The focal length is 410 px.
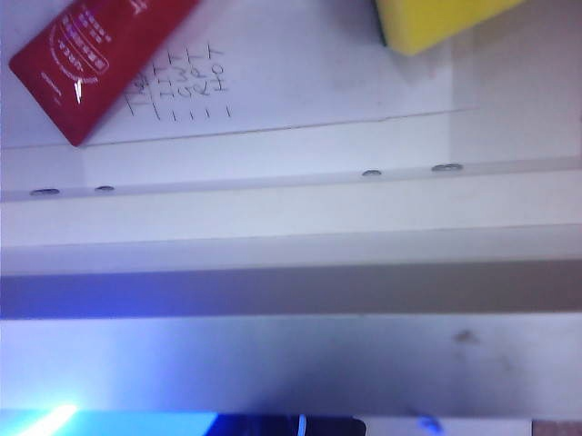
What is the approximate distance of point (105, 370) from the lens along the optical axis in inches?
3.08

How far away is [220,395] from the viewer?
3.00 inches

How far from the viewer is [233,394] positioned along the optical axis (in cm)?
7.5

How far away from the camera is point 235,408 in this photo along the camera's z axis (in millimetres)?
79
